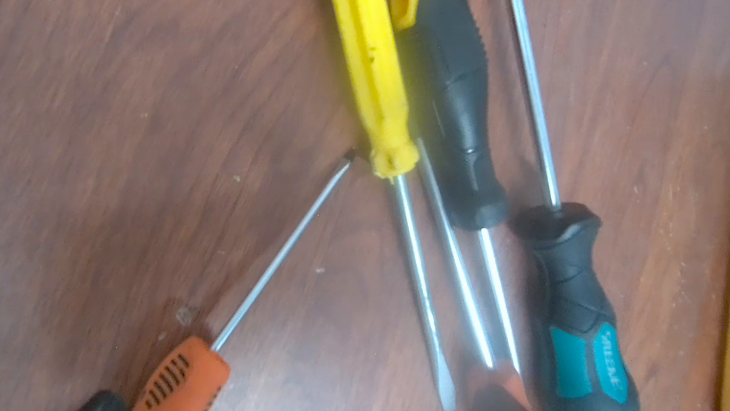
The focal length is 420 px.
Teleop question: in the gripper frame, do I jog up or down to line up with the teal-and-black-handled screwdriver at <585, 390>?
down
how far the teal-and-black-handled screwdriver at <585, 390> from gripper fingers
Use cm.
13.0
